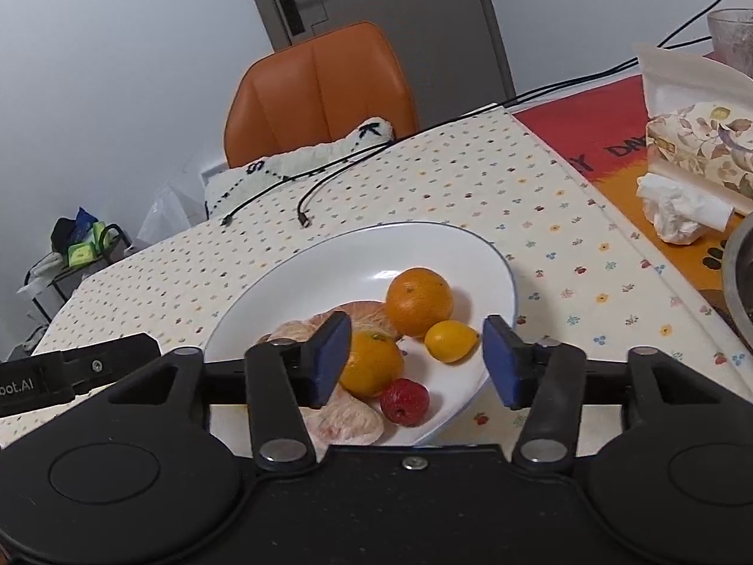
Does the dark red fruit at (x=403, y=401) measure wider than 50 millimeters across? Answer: Nope.
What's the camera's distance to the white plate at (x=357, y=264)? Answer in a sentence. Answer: The depth of the white plate at (x=357, y=264) is 334 millimeters.
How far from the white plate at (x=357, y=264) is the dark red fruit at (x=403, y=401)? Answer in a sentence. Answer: The actual distance between the dark red fruit at (x=403, y=401) and the white plate at (x=357, y=264) is close to 138 millimeters.
